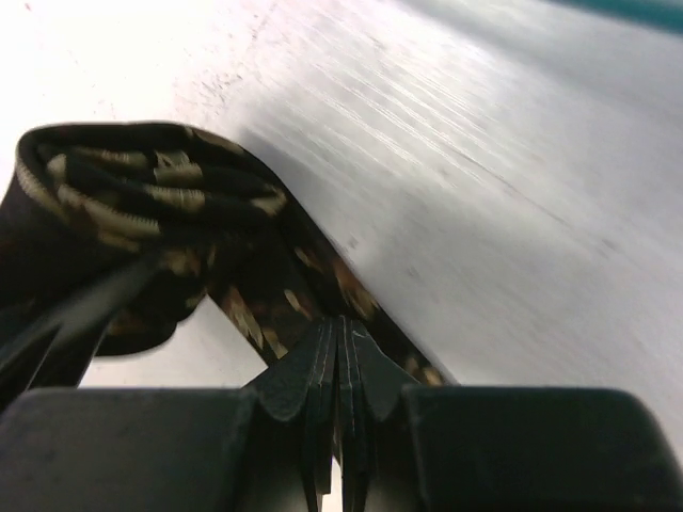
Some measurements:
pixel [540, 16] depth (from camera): 10.3 cm
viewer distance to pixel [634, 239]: 11.2 cm
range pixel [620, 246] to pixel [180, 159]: 12.7 cm
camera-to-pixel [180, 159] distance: 12.5 cm
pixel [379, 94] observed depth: 12.8 cm
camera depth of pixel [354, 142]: 13.8 cm
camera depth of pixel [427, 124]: 12.5 cm
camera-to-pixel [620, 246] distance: 11.4 cm
